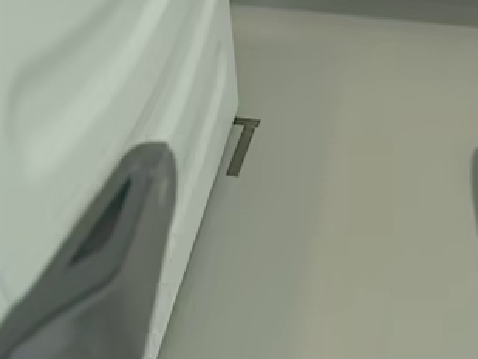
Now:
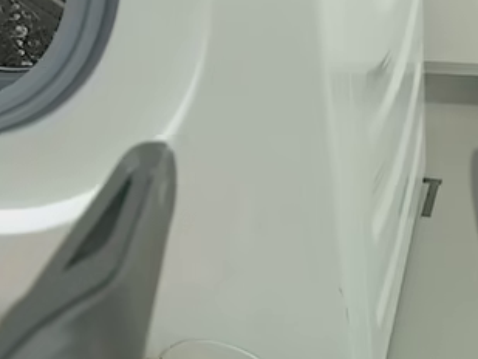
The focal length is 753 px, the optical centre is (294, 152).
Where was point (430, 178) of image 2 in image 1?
[245, 118]
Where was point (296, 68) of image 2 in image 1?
out of view
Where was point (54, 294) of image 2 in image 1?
on the gripper
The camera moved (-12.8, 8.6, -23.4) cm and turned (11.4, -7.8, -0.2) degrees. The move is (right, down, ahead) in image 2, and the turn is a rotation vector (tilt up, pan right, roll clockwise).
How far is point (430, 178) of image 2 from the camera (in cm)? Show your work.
In image 1: (245, 118)
Lens distortion: small
With the camera's turn undone = (245, 118) rotated by (-11.4, 7.8, 0.2) degrees = (348, 269)
Parallax in y = 269 - 178 = 91 px
Pixels from centre = 269 - 152 = 117 px
Depth = (focal length * move down - pixels from centre * move ahead) / parallax = (753 * 8.6 - 117 * (-23.4)) / 91 = (6475.8 - (-2737.8)) / 91 = 9213.6 / 91 = 101.2 cm
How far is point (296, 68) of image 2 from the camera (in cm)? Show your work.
In image 1: out of view, so can't triangulate
Depth by eye: about 45.0 cm
